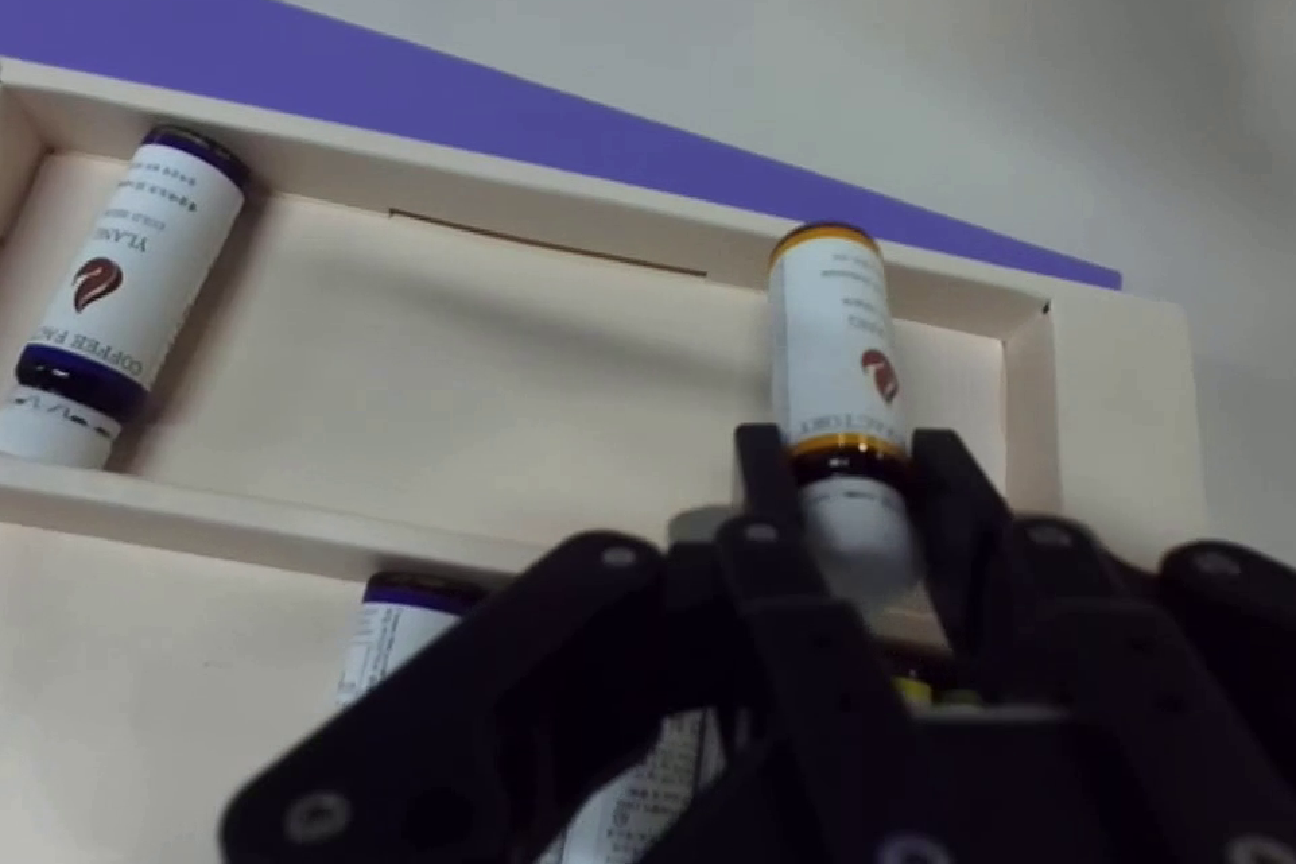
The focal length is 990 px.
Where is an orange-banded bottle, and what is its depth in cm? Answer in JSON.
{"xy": [833, 367], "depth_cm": 17.4}
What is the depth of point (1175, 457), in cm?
22.9
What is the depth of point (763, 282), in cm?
25.1
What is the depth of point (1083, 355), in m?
0.236
